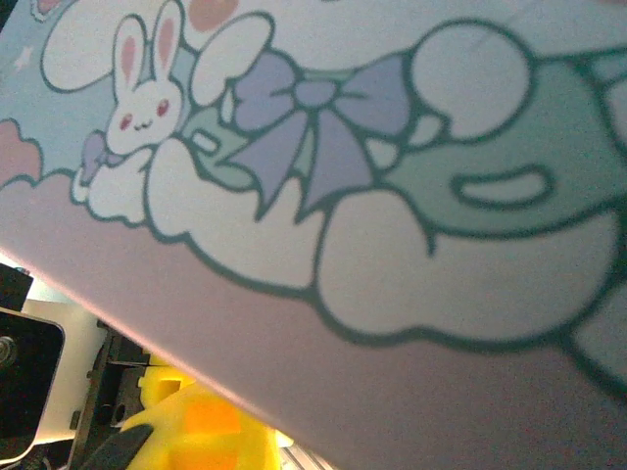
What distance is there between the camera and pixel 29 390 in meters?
0.126

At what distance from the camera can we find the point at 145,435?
5.9cm

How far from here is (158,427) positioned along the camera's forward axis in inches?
2.39

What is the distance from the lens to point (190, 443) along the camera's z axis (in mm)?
58

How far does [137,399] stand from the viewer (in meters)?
0.129

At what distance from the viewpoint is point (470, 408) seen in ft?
0.150

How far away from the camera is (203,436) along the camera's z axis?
5.9 centimetres
